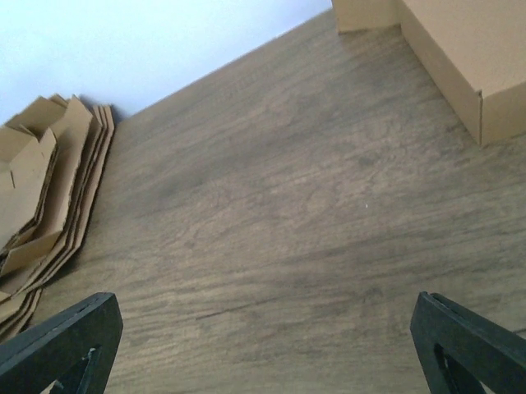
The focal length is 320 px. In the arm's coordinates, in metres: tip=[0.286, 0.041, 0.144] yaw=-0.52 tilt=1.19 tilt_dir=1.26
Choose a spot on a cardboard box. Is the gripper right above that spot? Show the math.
Cardboard box: at (468, 43)
Going straight down, the gripper lands at: (369, 386)
Offset right in the picture ≈ 0.124 m
Offset up in the picture ≈ 0.196 m
Picture right, in the arm's axes = (cos(yaw), sin(yaw)) = (cos(-0.52), sin(-0.52)) = (0.868, -0.497)
Picture up, in the arm's axes = (-sin(yaw), cos(yaw)) = (0.497, 0.868)
Move = offset right × picture right + offset up × picture up = 0.124 × (0.868, -0.497) + 0.196 × (0.497, 0.868) = (0.205, 0.108) m
Target = tip + move = (0.286, 0.041) + (0.205, 0.108) = (0.491, 0.149) m
Distance to move = √(0.205² + 0.108²) = 0.232 m
Lined up (within 0.02 m)? 0.232 ≥ 0.02, so no
